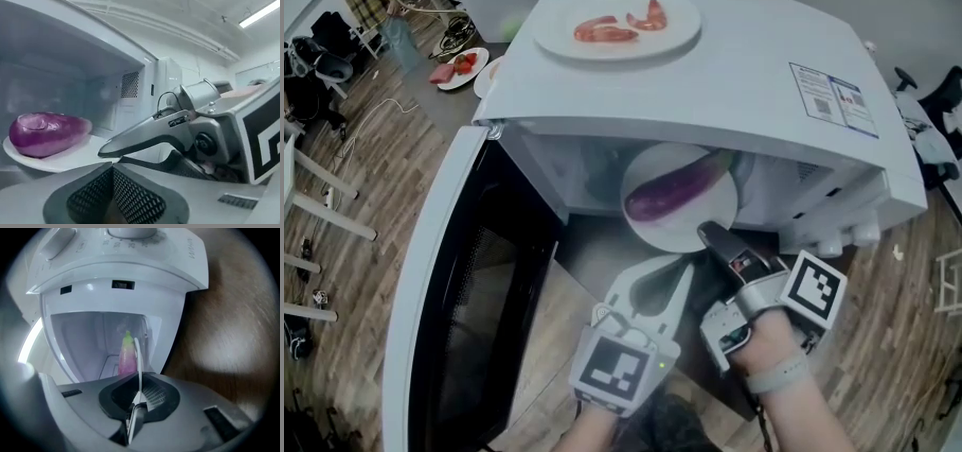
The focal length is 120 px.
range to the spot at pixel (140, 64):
21.9 cm.
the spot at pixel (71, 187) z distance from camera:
6.1 cm.
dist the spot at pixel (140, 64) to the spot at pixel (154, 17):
242.3 cm.
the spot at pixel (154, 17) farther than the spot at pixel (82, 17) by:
181.9 cm.
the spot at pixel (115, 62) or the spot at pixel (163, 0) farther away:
The spot at pixel (163, 0).
